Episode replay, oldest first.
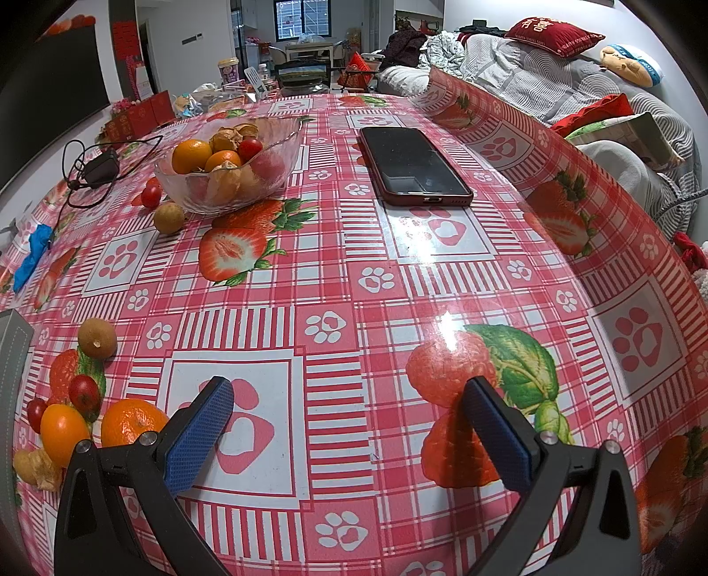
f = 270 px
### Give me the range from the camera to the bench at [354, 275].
0.148 metres.

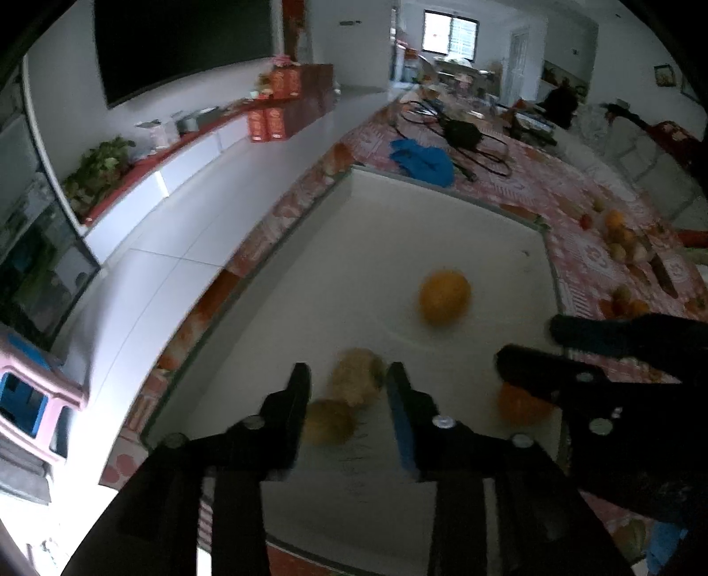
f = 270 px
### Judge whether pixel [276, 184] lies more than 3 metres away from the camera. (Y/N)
N.

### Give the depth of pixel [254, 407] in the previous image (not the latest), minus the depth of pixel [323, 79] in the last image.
-1.827 metres.

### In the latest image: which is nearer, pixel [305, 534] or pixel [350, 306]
Pixel [305, 534].

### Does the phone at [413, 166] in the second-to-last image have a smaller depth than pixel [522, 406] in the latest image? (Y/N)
N.

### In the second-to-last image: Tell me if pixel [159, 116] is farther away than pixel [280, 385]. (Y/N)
Y.

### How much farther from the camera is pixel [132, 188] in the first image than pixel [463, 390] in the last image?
0.090 metres.

